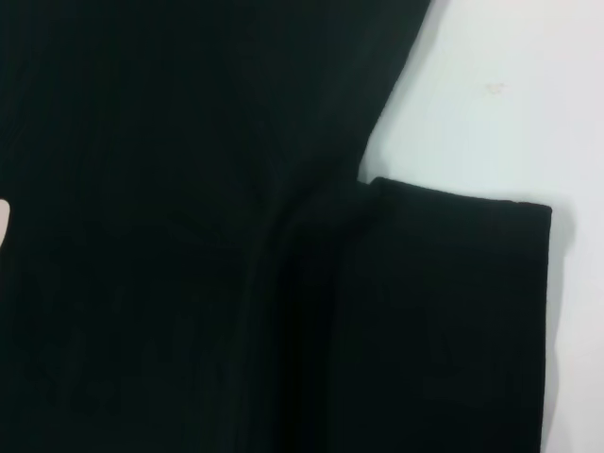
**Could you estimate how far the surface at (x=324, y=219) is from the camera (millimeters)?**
204 millimeters

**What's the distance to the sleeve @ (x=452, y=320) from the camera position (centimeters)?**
19.6 centimeters

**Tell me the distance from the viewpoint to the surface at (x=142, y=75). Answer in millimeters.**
258 millimeters

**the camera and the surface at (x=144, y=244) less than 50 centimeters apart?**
yes

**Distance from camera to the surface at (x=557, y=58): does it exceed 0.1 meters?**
yes

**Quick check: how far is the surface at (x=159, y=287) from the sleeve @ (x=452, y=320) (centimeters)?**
11.5 centimeters

